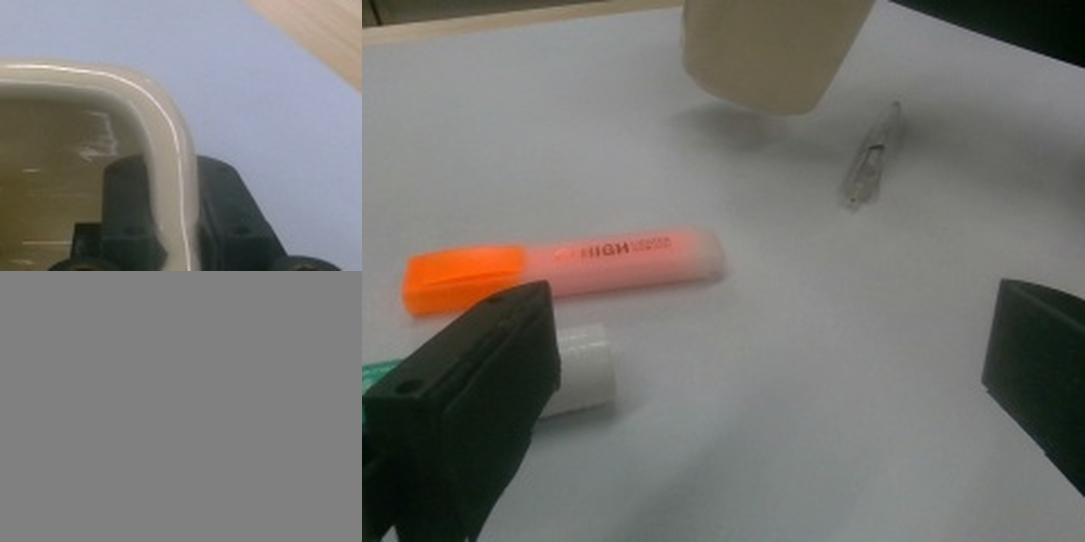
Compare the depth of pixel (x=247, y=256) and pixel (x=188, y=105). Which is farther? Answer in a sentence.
Of pixel (x=247, y=256) and pixel (x=188, y=105), the one farther from the camera is pixel (x=188, y=105).
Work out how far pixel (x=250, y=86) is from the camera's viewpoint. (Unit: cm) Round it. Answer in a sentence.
Pixel (x=250, y=86) has a depth from the camera of 29 centimeters.
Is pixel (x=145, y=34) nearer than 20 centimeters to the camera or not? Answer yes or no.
no
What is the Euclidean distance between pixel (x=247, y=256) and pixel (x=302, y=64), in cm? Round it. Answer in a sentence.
Measured point to point, pixel (x=247, y=256) and pixel (x=302, y=64) are 25 centimeters apart.
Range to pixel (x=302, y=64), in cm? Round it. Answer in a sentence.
From the viewpoint of this photo, pixel (x=302, y=64) is 31 centimeters away.
